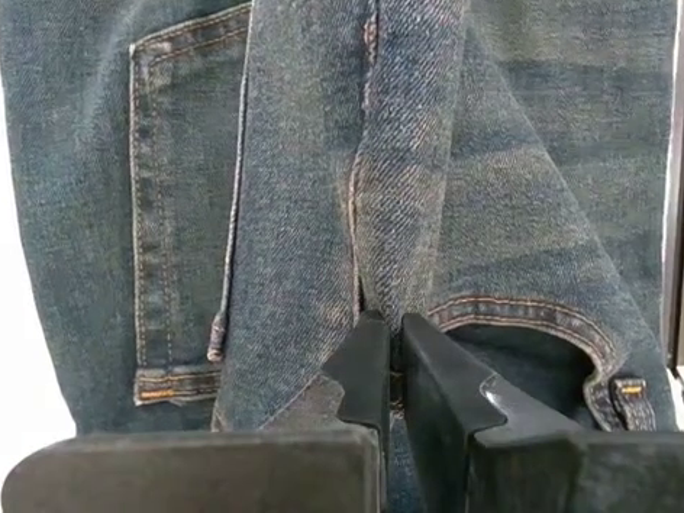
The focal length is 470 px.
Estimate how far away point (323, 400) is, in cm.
6.6
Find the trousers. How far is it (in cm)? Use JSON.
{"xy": [373, 207], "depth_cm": 11.1}
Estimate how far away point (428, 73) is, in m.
0.113
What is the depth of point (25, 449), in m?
0.207
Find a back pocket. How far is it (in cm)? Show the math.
Position in the image: (187, 58)
Opposite edges: (159, 401), (190, 22)
Apparent span = sqrt((190 - 159)^2 + (401 - 22)^2) = 380 px
Actual span: about 12.8 cm
Distance from the camera = focal length * actual span / apparent span = 470 * 12.8 / 380 = 15.8 cm
